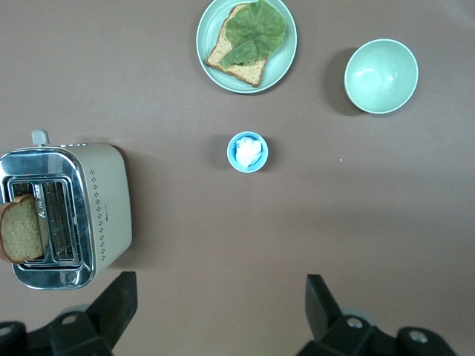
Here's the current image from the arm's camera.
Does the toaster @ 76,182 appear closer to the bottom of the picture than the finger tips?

No.

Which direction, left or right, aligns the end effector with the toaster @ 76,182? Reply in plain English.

Compared with the jaws, the toaster @ 76,182 is off to the left.

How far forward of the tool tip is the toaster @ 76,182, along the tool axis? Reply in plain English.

Depth-wise, along the approach, the toaster @ 76,182 lies in front of the fingers by 313 millimetres.

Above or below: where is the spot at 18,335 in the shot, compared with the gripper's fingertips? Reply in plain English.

The spot at 18,335 appears below the gripper's fingertips in the shot.

